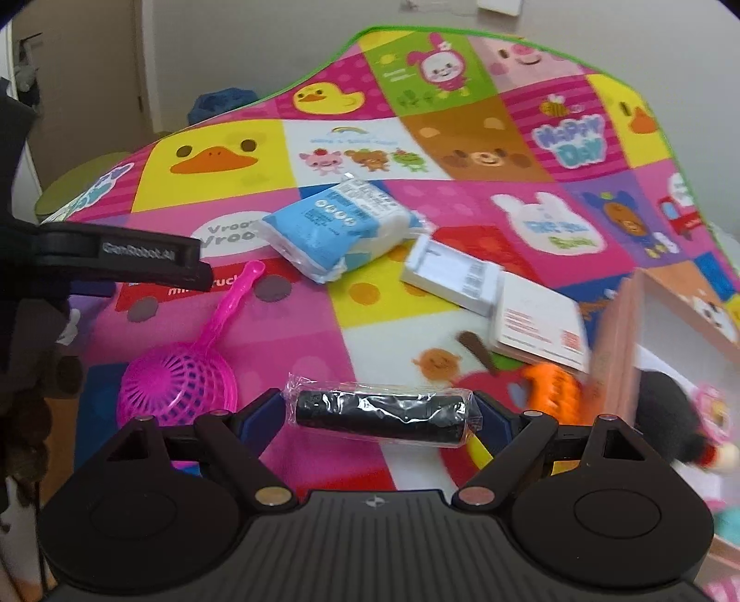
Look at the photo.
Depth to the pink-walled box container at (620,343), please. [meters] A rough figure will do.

around 0.19 meters

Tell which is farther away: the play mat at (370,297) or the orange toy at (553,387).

the play mat

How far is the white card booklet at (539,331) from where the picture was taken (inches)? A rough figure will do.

around 9 inches

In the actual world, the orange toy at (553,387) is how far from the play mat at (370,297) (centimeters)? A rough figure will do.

around 15 centimeters

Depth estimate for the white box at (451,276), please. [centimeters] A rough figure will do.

around 27 centimeters

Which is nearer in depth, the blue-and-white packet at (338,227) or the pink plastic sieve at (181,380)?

the pink plastic sieve

